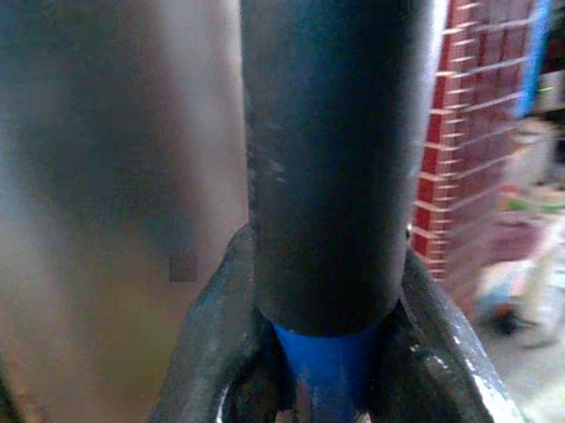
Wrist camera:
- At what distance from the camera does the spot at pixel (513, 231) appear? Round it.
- about 85 centimeters
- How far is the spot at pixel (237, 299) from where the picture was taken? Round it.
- about 6 centimeters
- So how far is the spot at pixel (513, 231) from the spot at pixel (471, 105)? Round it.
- about 54 centimeters
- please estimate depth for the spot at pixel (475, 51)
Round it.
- about 42 centimeters
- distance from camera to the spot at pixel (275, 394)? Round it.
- about 6 centimeters
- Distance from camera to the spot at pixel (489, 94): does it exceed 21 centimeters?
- yep
